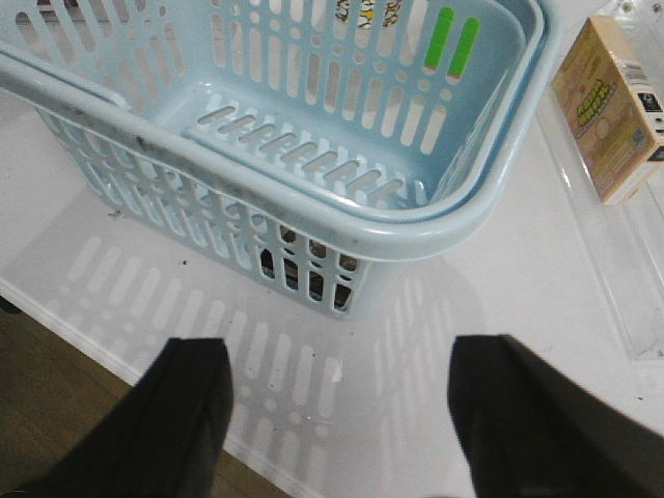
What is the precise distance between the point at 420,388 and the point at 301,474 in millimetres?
102

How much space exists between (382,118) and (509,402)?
371 millimetres

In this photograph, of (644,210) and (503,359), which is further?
(644,210)

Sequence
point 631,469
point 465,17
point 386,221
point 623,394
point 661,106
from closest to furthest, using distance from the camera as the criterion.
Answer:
point 631,469
point 386,221
point 465,17
point 623,394
point 661,106

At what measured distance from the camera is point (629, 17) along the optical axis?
47.7 centimetres

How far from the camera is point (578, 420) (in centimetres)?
7.8

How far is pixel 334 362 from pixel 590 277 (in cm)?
22.8

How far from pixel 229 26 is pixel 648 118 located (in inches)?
13.75

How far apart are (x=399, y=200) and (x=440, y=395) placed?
16.5cm

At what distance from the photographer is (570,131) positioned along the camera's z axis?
0.508 m

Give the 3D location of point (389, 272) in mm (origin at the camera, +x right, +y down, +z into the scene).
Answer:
(35, 20, 292)

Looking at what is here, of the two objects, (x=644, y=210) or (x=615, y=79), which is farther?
(x=644, y=210)

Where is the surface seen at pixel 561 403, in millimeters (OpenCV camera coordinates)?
(37, 27, 83)

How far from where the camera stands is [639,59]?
465 mm

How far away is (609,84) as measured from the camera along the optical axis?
0.445m

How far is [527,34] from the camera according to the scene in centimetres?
30.6

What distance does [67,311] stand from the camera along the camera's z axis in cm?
37.9

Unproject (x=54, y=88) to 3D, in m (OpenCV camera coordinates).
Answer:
(-0.129, -0.070, 0.243)

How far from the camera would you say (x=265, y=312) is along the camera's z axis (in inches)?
15.31

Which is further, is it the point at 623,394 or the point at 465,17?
the point at 623,394

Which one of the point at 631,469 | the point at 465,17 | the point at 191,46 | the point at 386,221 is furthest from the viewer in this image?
the point at 191,46

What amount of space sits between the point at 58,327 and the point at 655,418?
435 mm

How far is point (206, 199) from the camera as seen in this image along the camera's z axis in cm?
32.0
